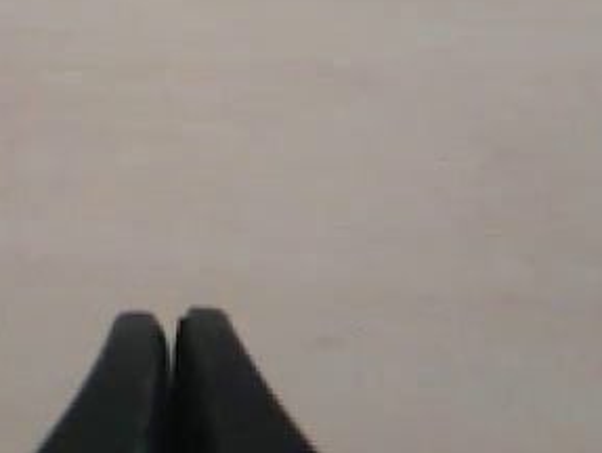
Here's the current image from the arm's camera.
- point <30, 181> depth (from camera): 40.0 cm
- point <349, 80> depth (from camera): 47.2 cm
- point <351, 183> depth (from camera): 41.9 cm
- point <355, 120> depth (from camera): 45.0 cm
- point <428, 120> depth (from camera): 45.5 cm
